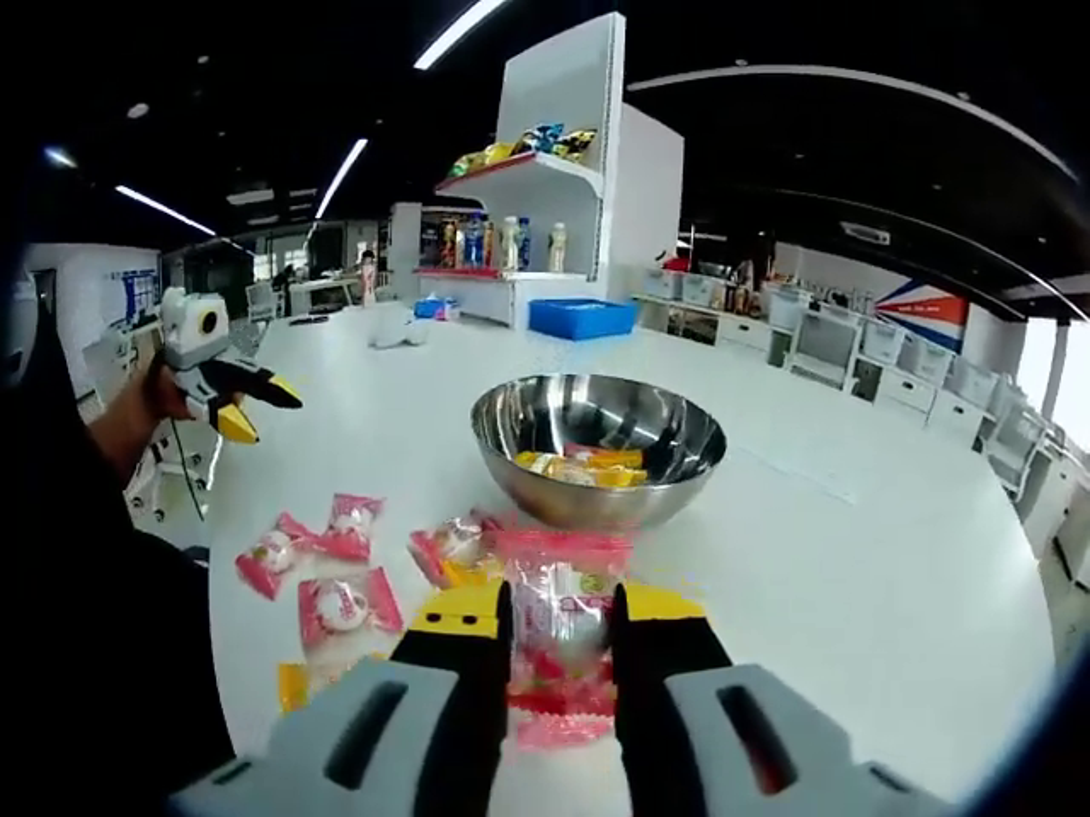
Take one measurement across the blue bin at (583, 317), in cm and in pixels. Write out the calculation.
Physical size ≈ 32.8 cm
Edges: (528, 319), (636, 319)
Size in pixels = 636 − 528 = 108 px
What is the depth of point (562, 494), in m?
0.205
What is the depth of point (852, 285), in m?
4.659
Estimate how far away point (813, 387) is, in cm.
74.9
